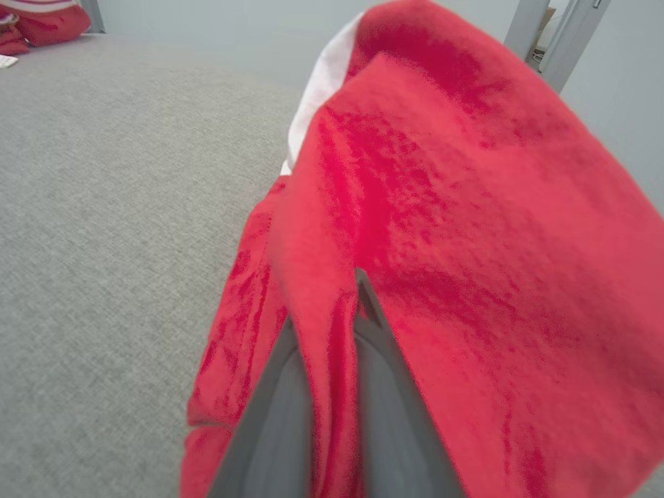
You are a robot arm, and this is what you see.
Find the depth of the surface at x=79, y=228. approx. 0.170 metres
Quick one: depth of the surface at x=163, y=260? approx. 0.161 metres
Say the depth of the surface at x=120, y=105. approx. 0.268 metres
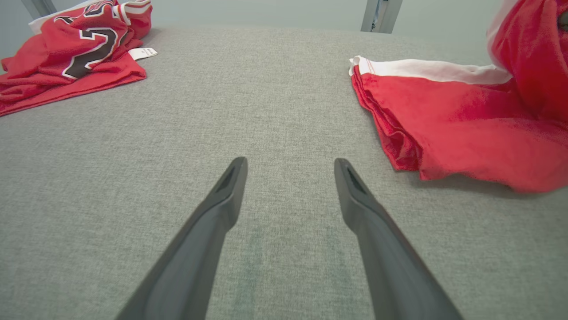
Find the depth of the shorts near x=466, y=129. approx. 0.175 metres
Quick one: depth of the surface at x=420, y=49? approx. 0.315 metres
Say the depth of the surface at x=146, y=194. approx. 0.154 metres
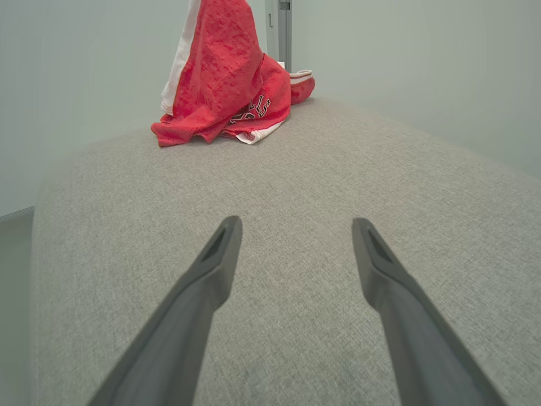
Find the depth of the garment near x=226, y=79. approx. 0.325 metres
Quick one: depth of the surface at x=412, y=80? approx. 0.637 metres
Say the depth of the surface at x=313, y=372. approx. 0.143 metres
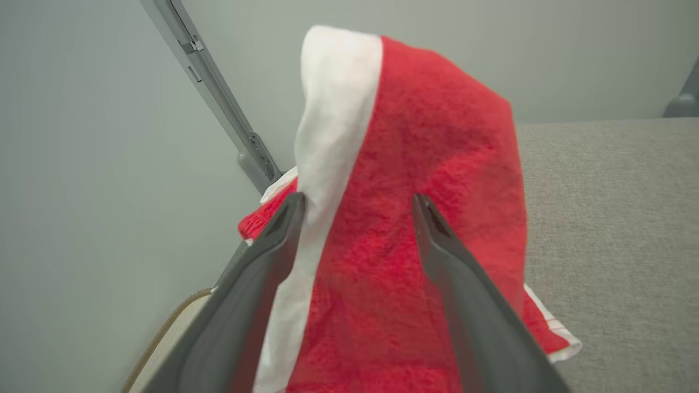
Find the depth of the grey metal rail near x=218, y=93. approx. 0.632 metres
Quick one: depth of the surface at x=65, y=73? approx. 0.358 metres
Say the depth of the surface at x=110, y=193. approx. 0.417 metres
